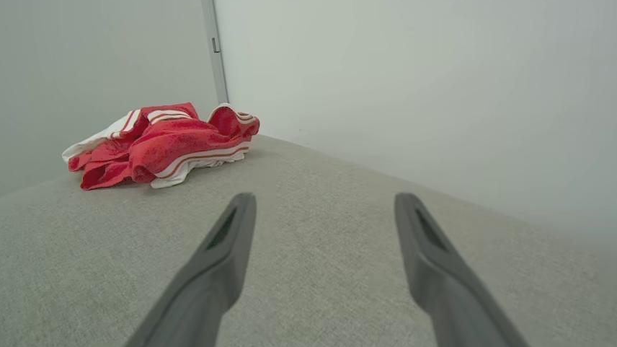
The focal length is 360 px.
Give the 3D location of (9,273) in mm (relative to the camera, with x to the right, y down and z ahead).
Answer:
(-252, 84, 292)

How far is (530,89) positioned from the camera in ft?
1.517

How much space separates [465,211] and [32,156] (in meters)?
0.811

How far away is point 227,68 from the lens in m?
0.948

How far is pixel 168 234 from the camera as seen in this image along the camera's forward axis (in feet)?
1.060

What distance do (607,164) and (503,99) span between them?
0.154 metres

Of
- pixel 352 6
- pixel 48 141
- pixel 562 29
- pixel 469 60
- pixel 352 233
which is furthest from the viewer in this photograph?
pixel 48 141

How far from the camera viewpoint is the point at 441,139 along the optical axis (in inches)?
22.69

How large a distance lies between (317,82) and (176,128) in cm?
38.5

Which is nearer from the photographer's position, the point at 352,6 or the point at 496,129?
the point at 496,129

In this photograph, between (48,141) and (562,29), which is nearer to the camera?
(562,29)

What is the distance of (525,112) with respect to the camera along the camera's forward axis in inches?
18.72

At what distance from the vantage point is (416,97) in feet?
1.923

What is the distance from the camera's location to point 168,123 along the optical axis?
0.417m

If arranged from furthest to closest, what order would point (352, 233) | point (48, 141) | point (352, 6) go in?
point (48, 141) > point (352, 6) > point (352, 233)

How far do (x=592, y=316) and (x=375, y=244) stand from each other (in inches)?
6.35

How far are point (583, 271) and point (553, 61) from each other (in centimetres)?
28.9

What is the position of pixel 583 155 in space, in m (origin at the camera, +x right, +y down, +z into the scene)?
(0.360, -0.024, 0.441)

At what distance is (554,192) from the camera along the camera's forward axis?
1.566ft

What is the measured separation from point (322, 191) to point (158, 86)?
63.0 cm

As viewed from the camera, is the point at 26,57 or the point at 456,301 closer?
the point at 456,301

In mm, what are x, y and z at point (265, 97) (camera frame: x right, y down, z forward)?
(-105, -186, 873)

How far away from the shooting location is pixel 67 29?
0.699 metres
